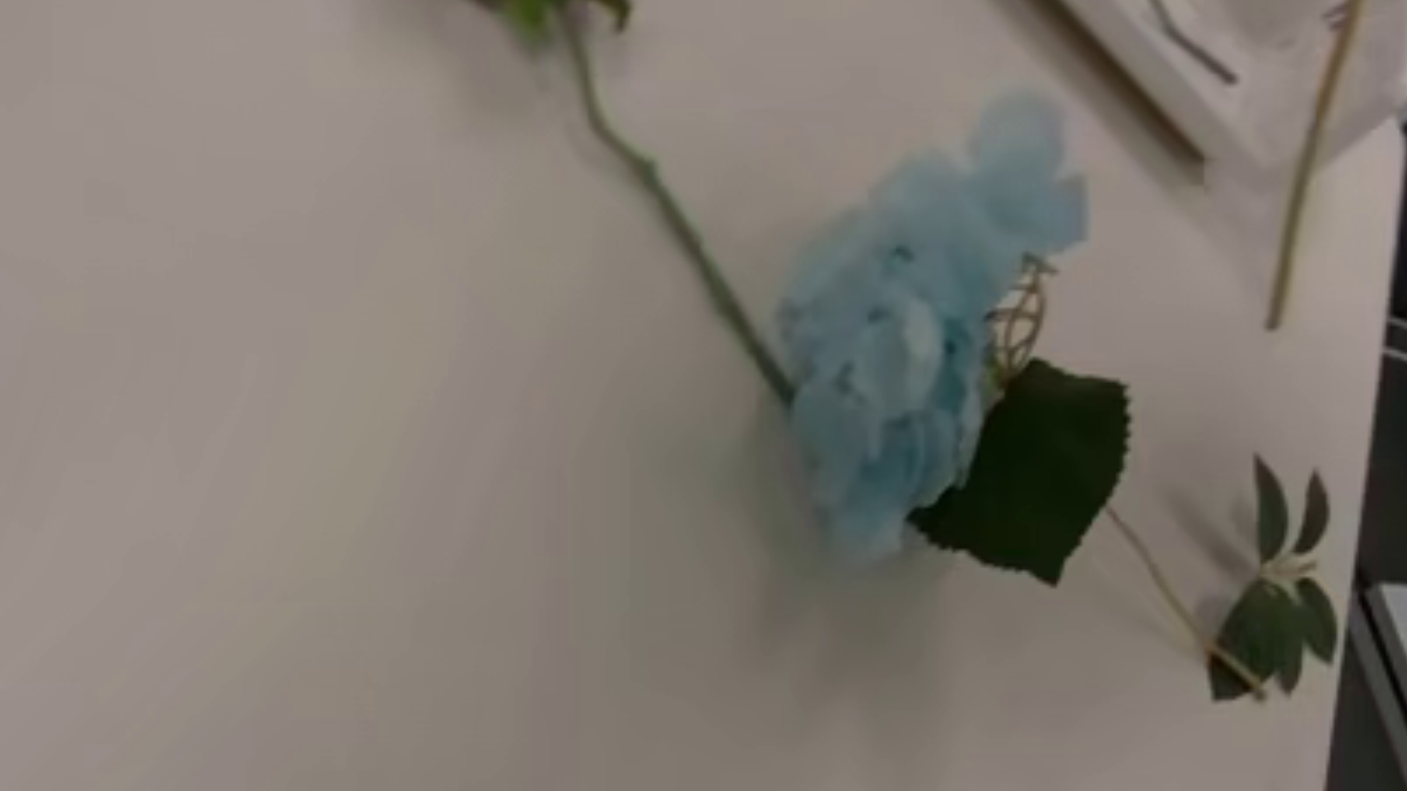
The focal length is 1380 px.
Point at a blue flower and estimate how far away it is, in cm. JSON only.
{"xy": [890, 334], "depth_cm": 46.2}
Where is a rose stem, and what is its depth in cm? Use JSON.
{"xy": [631, 162], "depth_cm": 52.3}
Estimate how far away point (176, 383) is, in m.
0.376
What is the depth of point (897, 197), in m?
0.500
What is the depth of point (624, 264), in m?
0.500
